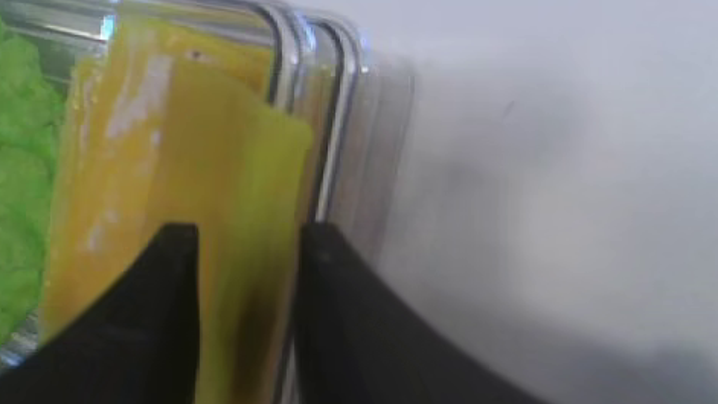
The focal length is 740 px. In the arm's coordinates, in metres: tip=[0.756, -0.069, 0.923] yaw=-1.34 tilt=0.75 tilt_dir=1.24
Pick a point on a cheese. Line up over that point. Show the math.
Cheese: pixel (215, 197)
Spot straight below the gripper: (279, 320)
Gap right in the image: about -0.014 m
Gap up in the image: about 0.020 m
Image right, in the arm's axes = (cos(yaw), sin(yaw)) = (cos(-1.34), sin(-1.34)) = (0.229, -0.973)
Image up, in the arm's axes = (-sin(yaw), cos(yaw)) = (0.973, 0.229)
Move = gap right * image right + gap up * image up = -0.014 * (0.229, -0.973) + 0.020 * (0.973, 0.229) = (0.016, 0.018) m
Target = tip + move = (0.756, -0.069) + (0.016, 0.018) = (0.772, -0.051) m
Distance to move = sqrt(0.016^2 + 0.018^2) = 0.024 m
Lined up before the move (within 0.02 m)? 0.024 >= 0.02, so no
